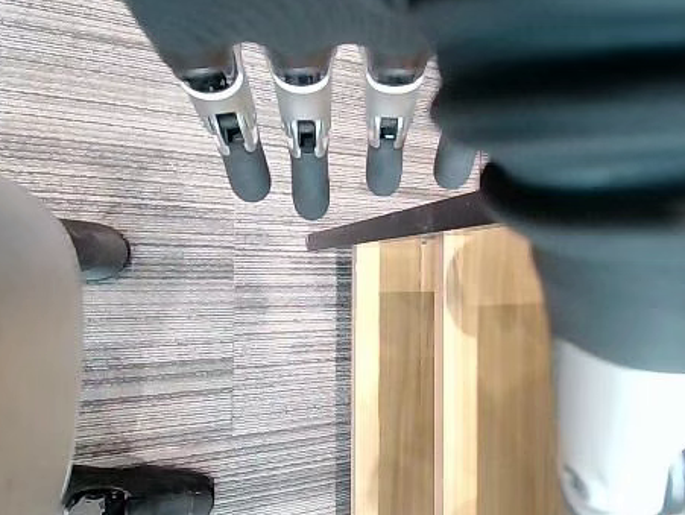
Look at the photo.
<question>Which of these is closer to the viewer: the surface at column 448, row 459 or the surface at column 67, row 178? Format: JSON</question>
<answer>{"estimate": "surface at column 448, row 459"}</answer>
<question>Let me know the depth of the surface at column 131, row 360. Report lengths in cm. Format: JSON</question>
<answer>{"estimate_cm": 50.5}</answer>
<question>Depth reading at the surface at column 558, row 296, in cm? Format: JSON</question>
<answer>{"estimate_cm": 6.5}</answer>
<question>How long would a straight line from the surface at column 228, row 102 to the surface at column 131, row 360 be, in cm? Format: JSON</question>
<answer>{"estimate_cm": 45.2}</answer>
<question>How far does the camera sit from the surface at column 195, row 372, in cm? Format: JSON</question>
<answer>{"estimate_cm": 53.4}</answer>
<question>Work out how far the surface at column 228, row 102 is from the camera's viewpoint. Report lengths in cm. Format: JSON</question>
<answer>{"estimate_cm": 13.6}</answer>
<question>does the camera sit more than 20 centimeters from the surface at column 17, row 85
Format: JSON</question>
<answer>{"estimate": true}</answer>
